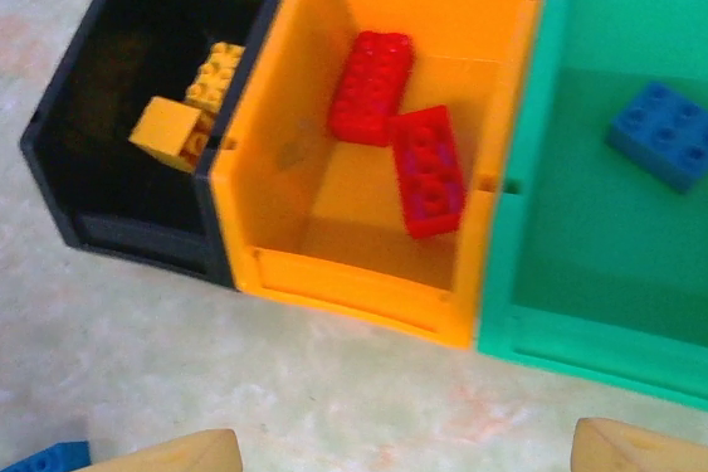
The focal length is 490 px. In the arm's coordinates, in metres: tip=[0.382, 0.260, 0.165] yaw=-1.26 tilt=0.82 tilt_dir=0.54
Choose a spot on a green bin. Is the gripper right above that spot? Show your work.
Green bin: at (618, 330)
Spot straight below the gripper: (480, 440)
Error right in the picture ≈ 0.061 m
Error up in the picture ≈ 0.038 m
Picture right, in the arm's axes = (cos(yaw), sin(yaw)) = (cos(-1.26), sin(-1.26)) = (0.306, -0.952)
Picture up, in the arm's axes = (-sin(yaw), cos(yaw)) = (0.952, 0.306)
Move = error right × picture right + error up × picture up = 0.061 × (0.306, -0.952) + 0.038 × (0.952, 0.306) = (0.055, -0.046) m
New position = tip + move = (0.382, 0.260) + (0.055, -0.046) = (0.437, 0.214) m
Length of the move = √(0.055² + (-0.046)²) = 0.072 m
Lined up (within 0.02 m)? 0.072 ≥ 0.02, so no
